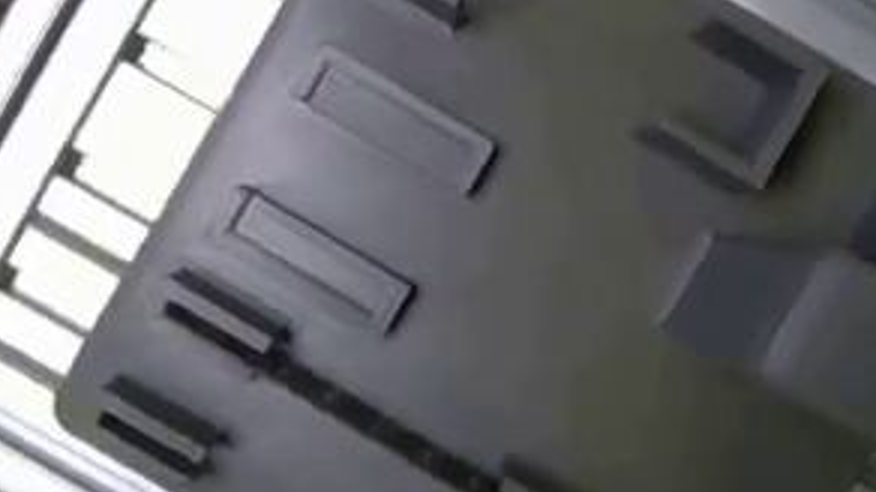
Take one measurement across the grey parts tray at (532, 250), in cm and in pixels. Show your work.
True size ~ 21.5 cm
Opposite edges: (227, 114), (854, 485)
Size in pixels = sqrt((854 - 227)**2 + (485 - 114)**2) = 729 px
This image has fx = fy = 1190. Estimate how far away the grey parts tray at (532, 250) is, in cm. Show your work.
Distance from the camera = focal length * true size / size in pixels = 1190 * 21.5 / 729 = 35.1 cm
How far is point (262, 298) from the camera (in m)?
0.344
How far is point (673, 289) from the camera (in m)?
0.347
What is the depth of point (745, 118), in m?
0.346
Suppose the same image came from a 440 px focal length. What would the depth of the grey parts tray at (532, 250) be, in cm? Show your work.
Distance from the camera = focal length * true size / size in pixels = 440 * 21.5 / 729 = 13.0 cm
